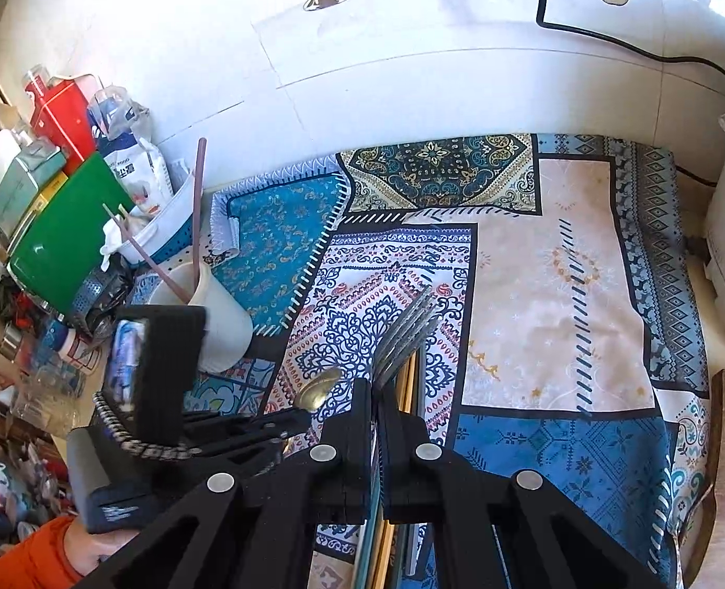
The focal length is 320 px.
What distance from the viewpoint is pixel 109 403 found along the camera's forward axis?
122mm

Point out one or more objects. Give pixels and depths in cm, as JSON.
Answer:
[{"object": "patterned cloth", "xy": [575, 297], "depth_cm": 24.2}]

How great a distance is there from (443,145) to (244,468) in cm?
36.0

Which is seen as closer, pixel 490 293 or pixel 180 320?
pixel 180 320

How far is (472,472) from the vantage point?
6.7 cm

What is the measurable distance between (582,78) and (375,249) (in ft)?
0.993

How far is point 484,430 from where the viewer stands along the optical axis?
212 millimetres

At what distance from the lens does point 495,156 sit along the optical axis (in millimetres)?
322

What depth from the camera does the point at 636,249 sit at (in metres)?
0.247

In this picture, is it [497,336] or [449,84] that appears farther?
[449,84]

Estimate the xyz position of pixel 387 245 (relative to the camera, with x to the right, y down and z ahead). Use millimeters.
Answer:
(27, -53, 349)

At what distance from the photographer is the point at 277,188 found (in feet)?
1.534

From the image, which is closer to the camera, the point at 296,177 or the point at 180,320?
the point at 180,320

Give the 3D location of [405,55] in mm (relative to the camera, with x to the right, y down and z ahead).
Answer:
(44, -252, 269)

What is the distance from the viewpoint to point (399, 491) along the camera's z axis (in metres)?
0.068

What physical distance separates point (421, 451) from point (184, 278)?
313mm

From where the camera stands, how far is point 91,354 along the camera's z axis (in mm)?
426

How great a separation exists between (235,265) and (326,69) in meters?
0.283
